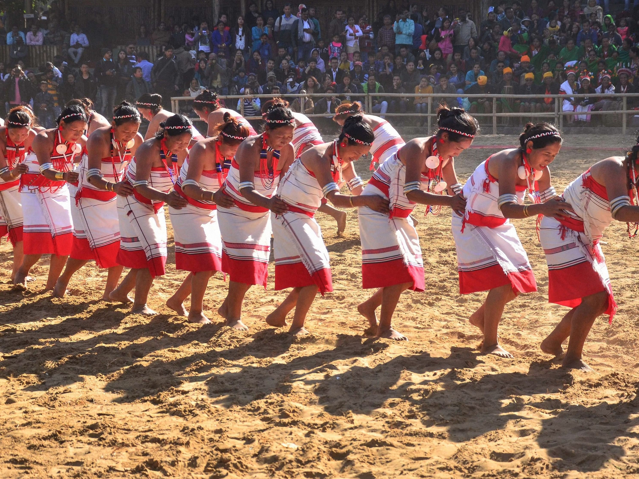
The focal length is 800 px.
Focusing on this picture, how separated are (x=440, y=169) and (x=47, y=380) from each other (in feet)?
9.40

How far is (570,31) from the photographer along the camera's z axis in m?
16.5

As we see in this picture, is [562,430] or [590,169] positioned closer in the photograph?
[562,430]

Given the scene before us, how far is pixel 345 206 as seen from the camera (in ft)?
17.5

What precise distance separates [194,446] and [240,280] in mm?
1971

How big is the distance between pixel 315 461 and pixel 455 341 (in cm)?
230

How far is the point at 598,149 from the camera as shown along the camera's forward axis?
46.0 ft

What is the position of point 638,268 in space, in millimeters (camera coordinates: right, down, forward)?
(2931, 265, 7511)

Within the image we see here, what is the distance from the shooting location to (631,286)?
22.9 feet

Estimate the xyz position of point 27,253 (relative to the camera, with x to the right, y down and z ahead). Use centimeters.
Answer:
(-250, 12, 675)

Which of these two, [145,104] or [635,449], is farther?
[145,104]

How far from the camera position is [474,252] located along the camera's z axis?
17.1ft

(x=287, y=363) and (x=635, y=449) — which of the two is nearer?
(x=635, y=449)

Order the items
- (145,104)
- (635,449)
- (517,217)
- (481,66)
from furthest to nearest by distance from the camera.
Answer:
(481,66) > (145,104) > (517,217) > (635,449)

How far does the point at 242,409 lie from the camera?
4.29 m

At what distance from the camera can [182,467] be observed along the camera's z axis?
3632 millimetres

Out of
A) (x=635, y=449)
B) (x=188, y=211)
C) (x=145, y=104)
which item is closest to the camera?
(x=635, y=449)

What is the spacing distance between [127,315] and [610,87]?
1198 centimetres

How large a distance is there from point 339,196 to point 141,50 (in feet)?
51.1

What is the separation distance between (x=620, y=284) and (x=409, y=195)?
9.18 feet

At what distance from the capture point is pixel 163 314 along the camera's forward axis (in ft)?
20.2

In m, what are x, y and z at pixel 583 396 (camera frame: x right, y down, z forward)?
(1.45, 0.87, 4.48)

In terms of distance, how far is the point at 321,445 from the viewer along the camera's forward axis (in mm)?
3834
